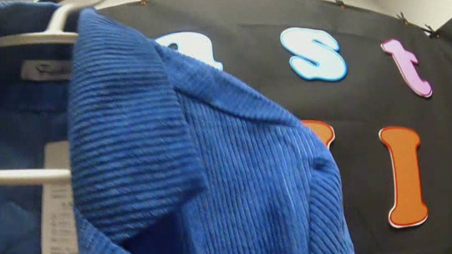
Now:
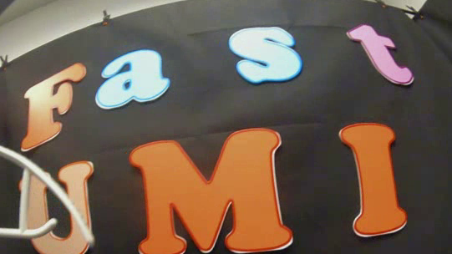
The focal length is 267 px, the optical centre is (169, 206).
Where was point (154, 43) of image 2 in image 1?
[201, 27]
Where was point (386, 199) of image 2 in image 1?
[413, 195]
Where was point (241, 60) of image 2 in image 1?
[293, 56]
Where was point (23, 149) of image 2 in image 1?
hidden
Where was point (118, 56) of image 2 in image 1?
[163, 35]
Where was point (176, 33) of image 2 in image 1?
[225, 21]
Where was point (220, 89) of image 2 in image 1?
[275, 80]
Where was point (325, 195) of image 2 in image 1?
[368, 188]
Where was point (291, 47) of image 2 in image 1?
[336, 51]
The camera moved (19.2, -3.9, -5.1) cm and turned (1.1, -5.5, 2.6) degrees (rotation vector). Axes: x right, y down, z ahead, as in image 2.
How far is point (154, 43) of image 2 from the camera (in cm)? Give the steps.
Same point in image 1: (201, 27)
Lens distortion: too large to triangulate
Depth ≈ 72.2 cm
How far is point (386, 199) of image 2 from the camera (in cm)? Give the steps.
Same point in image 1: (413, 195)
Lens distortion: too large to triangulate
Depth ≈ 49.3 cm
